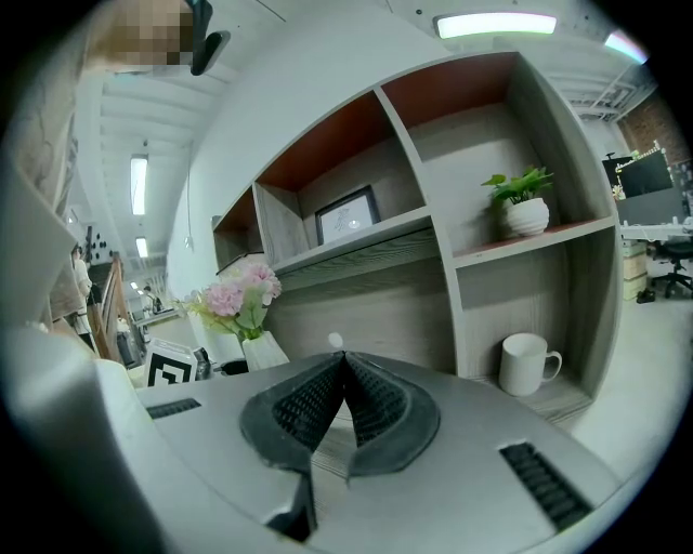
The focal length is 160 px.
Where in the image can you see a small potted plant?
(522, 205)

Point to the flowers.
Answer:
(240, 297)

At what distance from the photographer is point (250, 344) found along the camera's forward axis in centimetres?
21.1

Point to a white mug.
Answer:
[527, 363]
